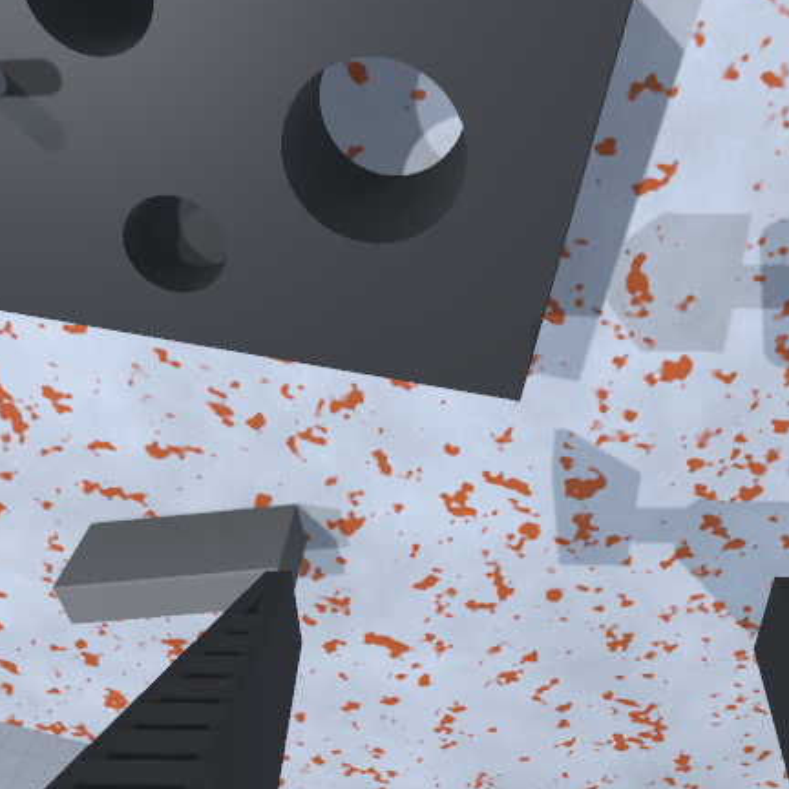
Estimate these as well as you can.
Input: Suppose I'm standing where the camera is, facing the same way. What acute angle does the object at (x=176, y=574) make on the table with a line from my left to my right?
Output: 10 deg
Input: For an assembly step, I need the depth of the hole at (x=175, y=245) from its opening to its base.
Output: 1.6 centimetres
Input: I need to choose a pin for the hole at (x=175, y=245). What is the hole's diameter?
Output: 2.3 centimetres
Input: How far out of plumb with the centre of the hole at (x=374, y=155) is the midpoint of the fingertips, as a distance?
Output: 5.4 centimetres
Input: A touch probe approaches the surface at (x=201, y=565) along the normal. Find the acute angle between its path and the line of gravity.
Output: 89 deg
